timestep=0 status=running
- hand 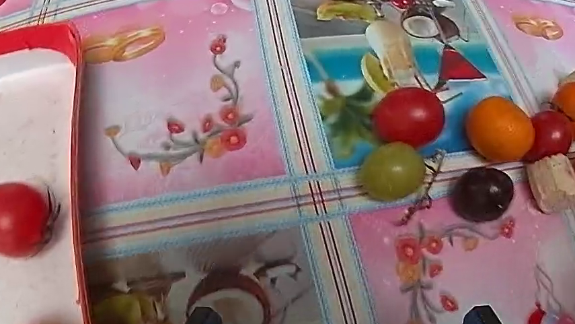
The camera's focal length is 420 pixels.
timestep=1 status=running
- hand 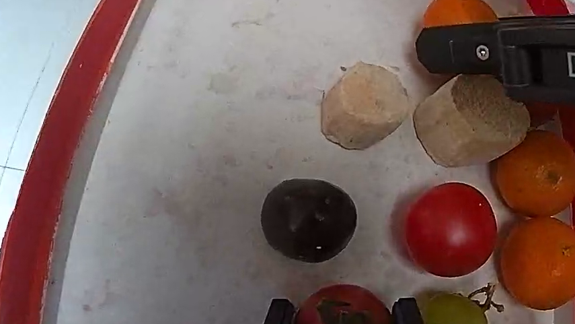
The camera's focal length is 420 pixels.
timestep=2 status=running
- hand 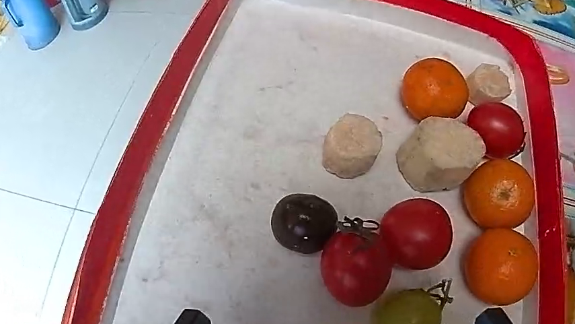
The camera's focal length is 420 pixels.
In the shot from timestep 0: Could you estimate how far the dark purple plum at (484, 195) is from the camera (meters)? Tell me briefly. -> Roughly 0.178 m.
